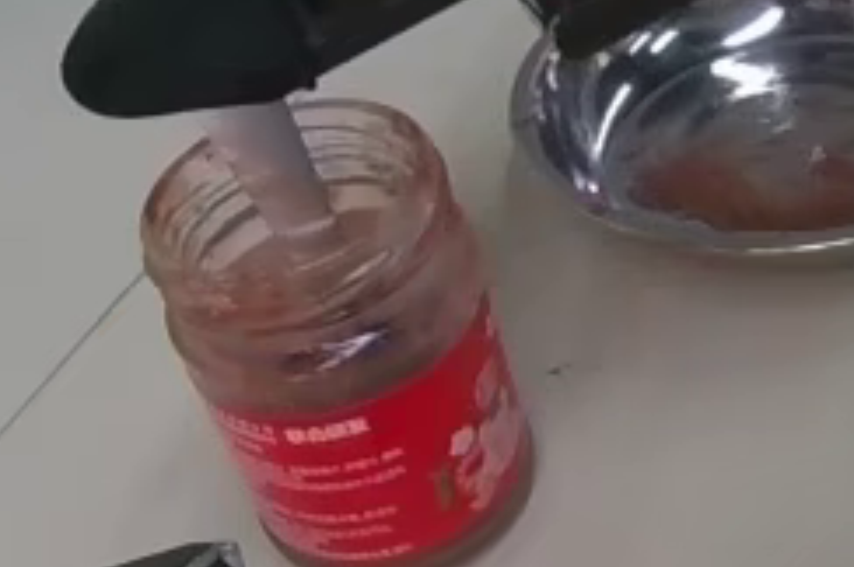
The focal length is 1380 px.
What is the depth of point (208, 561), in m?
0.099
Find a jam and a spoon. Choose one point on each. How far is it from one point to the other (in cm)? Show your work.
Jam: pixel (334, 348), depth ≈ 22.5 cm
Spoon: pixel (267, 183), depth ≈ 22.6 cm
Difference in the image plane ≈ 2.9 cm
Depth difference = 22.6 - 22.5 = 0.1 cm
Distance = √(difference in the image plane² + depth difference²) = √(2.9² + 0.1²) = 2.9 cm
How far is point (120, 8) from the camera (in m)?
0.211
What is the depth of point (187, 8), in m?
0.209
